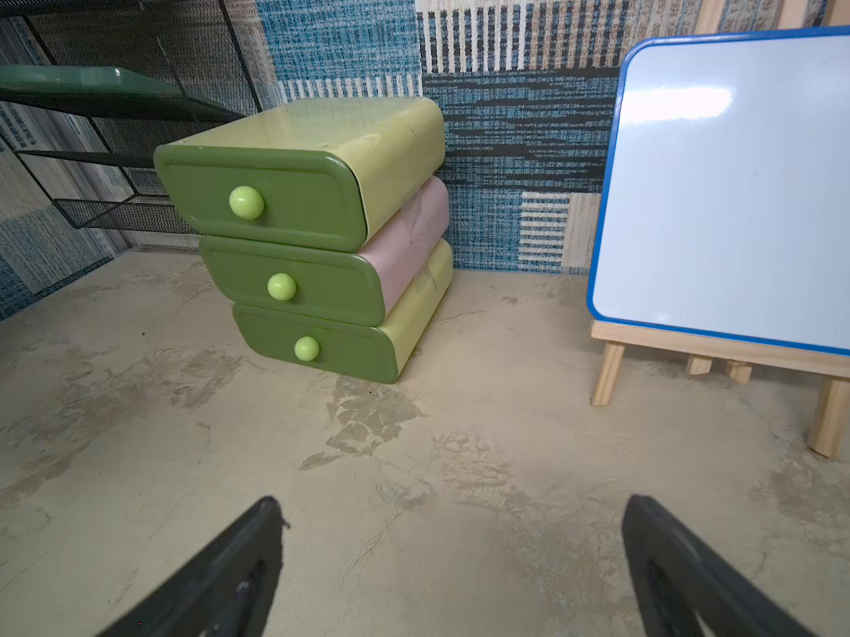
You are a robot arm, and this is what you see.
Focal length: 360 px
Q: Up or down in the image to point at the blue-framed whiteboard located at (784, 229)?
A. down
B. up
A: B
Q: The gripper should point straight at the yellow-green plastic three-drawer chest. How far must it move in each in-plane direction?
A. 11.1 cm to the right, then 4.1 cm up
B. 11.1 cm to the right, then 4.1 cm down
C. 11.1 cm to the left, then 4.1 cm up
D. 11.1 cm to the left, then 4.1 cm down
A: C
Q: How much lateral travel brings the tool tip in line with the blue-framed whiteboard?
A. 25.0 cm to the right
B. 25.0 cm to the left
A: A
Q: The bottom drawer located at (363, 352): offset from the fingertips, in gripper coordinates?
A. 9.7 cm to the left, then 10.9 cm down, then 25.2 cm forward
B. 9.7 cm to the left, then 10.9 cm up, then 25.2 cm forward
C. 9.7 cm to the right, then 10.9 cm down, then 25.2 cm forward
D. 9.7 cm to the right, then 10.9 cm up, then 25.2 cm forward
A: A
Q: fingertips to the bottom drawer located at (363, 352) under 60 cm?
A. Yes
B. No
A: A
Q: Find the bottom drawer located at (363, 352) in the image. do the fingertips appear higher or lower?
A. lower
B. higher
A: A
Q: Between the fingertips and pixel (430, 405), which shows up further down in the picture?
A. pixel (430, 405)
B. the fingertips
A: B
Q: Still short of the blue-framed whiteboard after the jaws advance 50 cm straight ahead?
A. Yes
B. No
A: B
